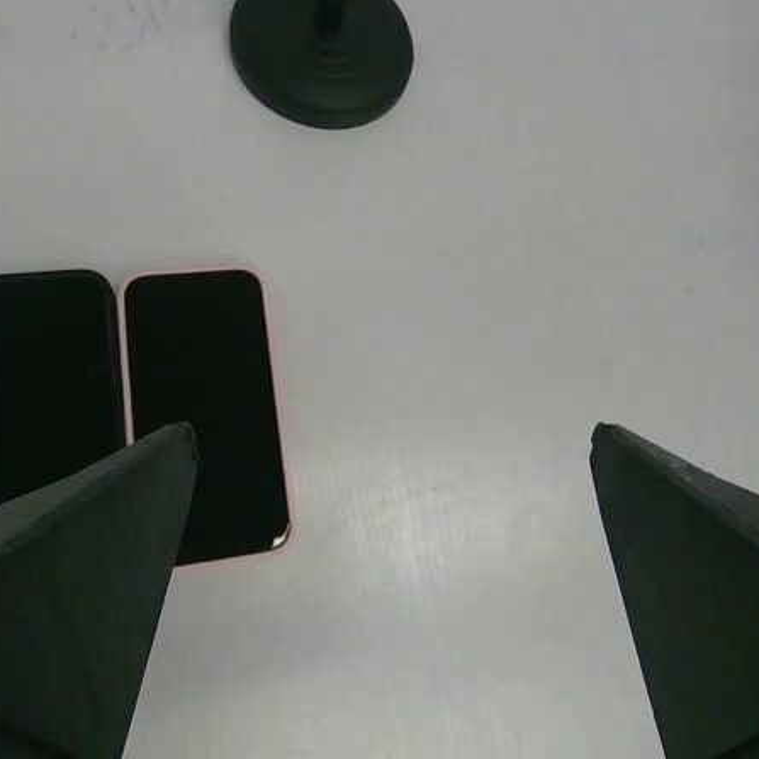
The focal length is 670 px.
### Would a small pan to the right move the phone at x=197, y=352 closer to the edge of the picture? Format: JSON
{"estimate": "yes"}

### Swinging the camera to the left, is the phone lost from view earlier or later than the middle of the current shot? Format: JSON
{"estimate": "later"}

